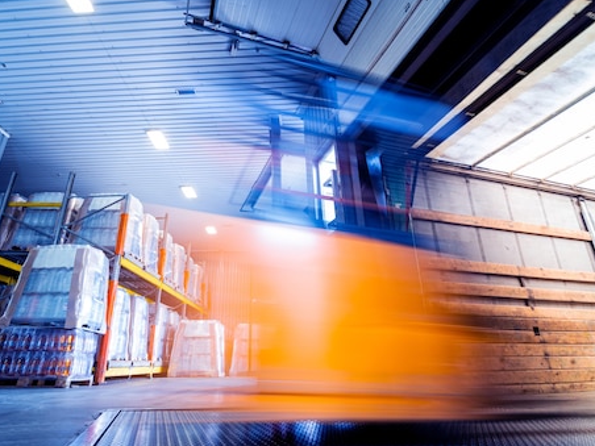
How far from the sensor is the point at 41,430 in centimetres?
157

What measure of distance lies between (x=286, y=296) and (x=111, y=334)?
3.67m

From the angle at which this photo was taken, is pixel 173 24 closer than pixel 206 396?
No

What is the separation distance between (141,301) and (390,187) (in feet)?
19.8

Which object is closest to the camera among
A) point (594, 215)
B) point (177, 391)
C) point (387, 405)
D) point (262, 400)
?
point (387, 405)

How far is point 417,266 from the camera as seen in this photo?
6.03 m

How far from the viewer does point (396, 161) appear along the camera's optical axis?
5.80 meters

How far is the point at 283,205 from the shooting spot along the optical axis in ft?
19.6

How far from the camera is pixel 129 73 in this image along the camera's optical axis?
6.23 metres

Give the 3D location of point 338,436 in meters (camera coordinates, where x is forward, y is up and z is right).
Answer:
(1.60, -0.99, 0.19)

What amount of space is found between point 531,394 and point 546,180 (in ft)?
15.5

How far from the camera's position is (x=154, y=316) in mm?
8747

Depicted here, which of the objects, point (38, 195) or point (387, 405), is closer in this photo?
point (387, 405)

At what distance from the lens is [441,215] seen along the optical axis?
6.73 metres

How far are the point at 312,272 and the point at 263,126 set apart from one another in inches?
178

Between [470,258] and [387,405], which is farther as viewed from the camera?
[470,258]

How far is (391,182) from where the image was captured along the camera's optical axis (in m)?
5.88

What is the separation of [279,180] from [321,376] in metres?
3.40

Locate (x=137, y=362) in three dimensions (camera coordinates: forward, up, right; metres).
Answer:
(7.45, -3.17, -3.66)

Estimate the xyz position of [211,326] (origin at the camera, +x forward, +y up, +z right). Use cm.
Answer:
(929, -290, -244)

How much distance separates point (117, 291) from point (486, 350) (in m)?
6.68

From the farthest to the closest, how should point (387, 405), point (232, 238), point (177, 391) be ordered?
1. point (232, 238)
2. point (177, 391)
3. point (387, 405)

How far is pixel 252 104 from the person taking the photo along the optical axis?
23.6 ft
